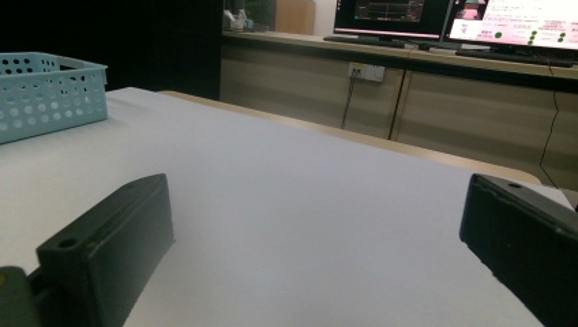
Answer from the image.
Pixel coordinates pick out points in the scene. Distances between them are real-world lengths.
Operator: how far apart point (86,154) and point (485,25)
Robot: They're about 1.71 m apart.
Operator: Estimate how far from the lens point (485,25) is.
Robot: Approximately 1.40 m.
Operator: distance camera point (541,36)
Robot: The camera is 1.32 m from point (541,36).
